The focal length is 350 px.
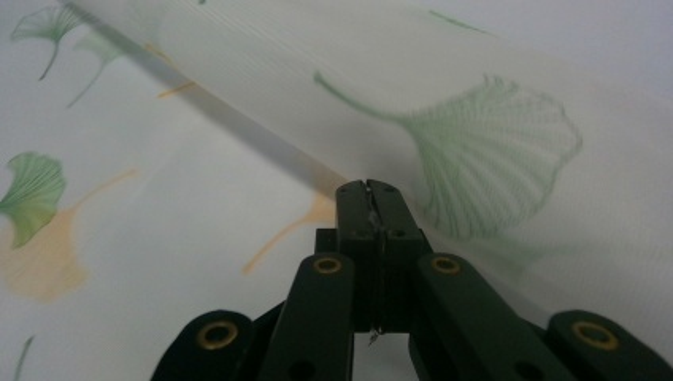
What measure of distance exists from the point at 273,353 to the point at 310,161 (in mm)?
88

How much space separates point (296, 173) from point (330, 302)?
0.261ft

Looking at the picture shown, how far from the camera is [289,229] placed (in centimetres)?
12.6

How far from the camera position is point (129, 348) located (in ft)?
0.38

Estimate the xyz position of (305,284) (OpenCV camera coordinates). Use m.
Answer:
(-0.006, 0.018, 0.067)

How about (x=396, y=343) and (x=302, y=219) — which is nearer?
(x=396, y=343)

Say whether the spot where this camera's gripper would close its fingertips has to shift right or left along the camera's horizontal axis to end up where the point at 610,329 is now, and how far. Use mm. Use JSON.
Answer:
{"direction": "right", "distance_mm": 38}

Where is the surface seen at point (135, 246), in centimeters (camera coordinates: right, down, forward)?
(-7.7, 2.2, 13.3)

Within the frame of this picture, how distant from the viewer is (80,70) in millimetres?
186

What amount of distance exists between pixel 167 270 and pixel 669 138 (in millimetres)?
185

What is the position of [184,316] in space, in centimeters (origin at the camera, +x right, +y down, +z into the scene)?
(-5.2, 4.3, 11.8)

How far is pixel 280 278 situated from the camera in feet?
0.39

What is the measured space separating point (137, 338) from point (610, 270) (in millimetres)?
144

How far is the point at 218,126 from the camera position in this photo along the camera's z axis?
15.3cm

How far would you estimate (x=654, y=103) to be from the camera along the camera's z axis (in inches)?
5.07

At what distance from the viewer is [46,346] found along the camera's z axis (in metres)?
0.12

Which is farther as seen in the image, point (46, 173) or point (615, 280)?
point (46, 173)

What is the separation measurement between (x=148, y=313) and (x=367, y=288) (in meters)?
0.09

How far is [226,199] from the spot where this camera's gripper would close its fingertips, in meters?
0.06

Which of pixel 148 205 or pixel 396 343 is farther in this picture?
pixel 148 205

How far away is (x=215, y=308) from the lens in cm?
11.7

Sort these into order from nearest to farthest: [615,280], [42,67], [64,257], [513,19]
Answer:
[615,280], [64,257], [513,19], [42,67]

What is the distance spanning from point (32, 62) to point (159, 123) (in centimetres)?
10.5

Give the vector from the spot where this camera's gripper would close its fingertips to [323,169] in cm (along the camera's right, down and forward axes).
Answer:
(-1.3, -1.4, 1.1)

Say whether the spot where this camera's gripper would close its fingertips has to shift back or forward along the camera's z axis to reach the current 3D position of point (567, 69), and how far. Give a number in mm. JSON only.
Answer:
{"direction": "forward", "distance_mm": 30}

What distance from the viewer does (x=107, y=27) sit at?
0.649 ft

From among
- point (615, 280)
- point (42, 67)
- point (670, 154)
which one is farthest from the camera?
point (42, 67)
